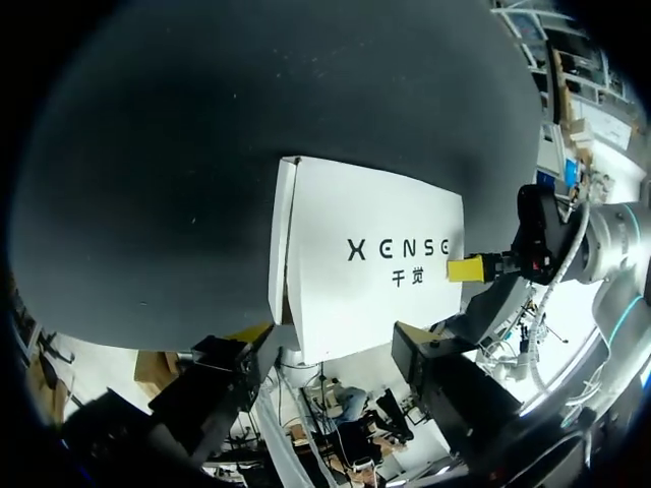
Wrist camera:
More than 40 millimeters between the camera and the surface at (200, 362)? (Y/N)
Y
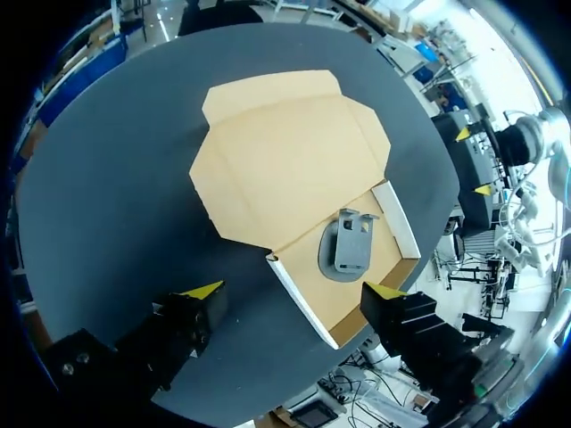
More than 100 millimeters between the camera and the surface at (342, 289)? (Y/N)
Y
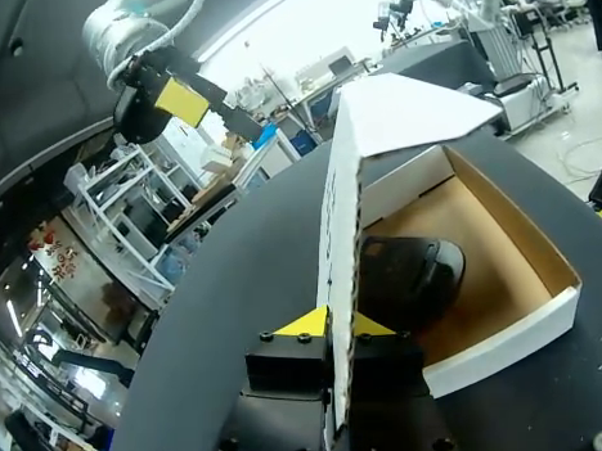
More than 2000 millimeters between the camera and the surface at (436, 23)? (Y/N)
Y
